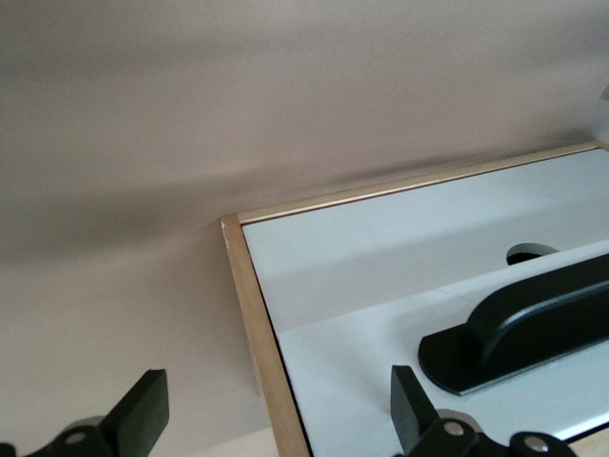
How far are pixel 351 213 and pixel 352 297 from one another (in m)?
0.07

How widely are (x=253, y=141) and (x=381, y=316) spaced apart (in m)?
0.13

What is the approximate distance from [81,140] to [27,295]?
4.77 inches

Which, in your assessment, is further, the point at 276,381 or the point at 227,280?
the point at 227,280

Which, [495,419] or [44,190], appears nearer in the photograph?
[495,419]

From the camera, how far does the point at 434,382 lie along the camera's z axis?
169 millimetres

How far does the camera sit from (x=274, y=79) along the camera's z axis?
0.730ft

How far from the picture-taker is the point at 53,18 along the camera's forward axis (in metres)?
0.17

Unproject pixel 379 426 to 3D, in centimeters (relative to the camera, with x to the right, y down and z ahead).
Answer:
(3.2, 8.4, 15.8)

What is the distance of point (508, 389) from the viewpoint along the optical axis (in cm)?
16.8

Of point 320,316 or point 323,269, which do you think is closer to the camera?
point 320,316

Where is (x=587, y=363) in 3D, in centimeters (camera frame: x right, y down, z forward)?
(13.2, 6.3, 17.5)

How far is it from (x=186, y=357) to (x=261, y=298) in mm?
169

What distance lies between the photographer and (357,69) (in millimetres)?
235

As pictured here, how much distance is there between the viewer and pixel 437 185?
29.7 cm

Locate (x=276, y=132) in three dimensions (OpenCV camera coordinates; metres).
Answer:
(-0.018, -0.061, 0.242)

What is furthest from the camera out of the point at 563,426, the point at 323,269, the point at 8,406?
the point at 8,406

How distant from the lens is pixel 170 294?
291 millimetres

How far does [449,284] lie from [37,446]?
39.1 centimetres

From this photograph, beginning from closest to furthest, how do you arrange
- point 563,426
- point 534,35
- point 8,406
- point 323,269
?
1. point 563,426
2. point 323,269
3. point 534,35
4. point 8,406

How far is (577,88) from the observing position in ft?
0.99

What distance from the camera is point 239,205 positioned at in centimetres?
26.5

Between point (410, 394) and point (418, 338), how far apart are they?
2.65 inches
